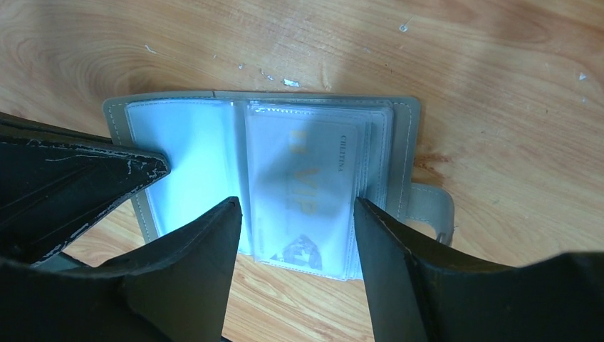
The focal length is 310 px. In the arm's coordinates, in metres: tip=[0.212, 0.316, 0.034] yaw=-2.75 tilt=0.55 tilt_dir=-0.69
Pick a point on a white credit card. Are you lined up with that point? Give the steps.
White credit card: pixel (303, 151)
Spot straight below the gripper: (293, 195)
Error right in the picture ≈ 0.005 m
Error up in the picture ≈ 0.025 m
Picture right, in the arm's axes = (cos(yaw), sin(yaw)) = (cos(-2.75), sin(-2.75)) = (-0.924, -0.382)
Picture up, in the arm's axes = (-sin(yaw), cos(yaw)) = (0.382, -0.924)
Move = error right * picture right + error up * picture up = 0.005 * (-0.924, -0.382) + 0.025 * (0.382, -0.924) = (0.005, -0.025) m
Target = tip + move = (0.212, 0.316) + (0.005, -0.025) = (0.217, 0.291) m
Length of the move = sqrt(0.005^2 + (-0.025)^2) = 0.025 m
Lined up (within 0.02 m)? 0.025 >= 0.02, so no
